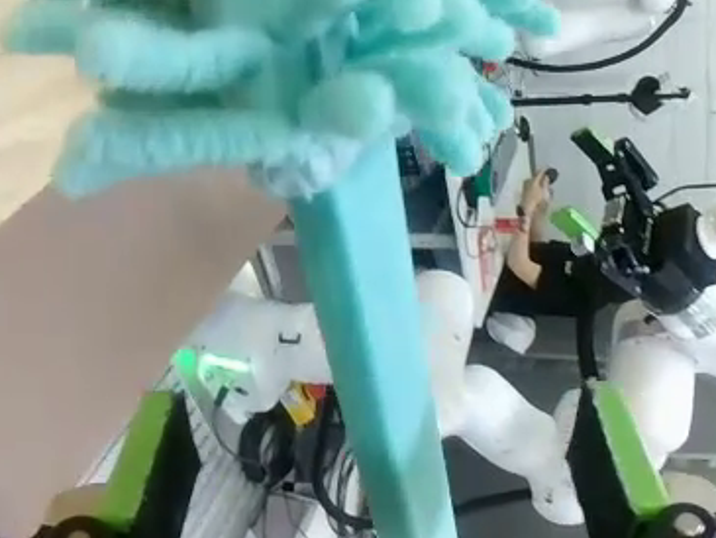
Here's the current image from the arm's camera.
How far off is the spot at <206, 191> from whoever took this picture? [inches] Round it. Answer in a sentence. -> The range from the camera to the spot at <206, 191> is 33 in.
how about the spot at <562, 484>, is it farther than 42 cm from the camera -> Yes
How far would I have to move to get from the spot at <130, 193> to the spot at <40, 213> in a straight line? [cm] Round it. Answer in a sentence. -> The direct distance between the spot at <130, 193> and the spot at <40, 213> works out to 13 cm.
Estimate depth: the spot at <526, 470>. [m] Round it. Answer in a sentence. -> The range from the camera to the spot at <526, 470> is 1.04 m.
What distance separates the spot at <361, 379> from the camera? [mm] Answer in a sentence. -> Seen from the camera, the spot at <361, 379> lies at a depth of 126 mm.
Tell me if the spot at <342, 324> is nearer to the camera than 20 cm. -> Yes
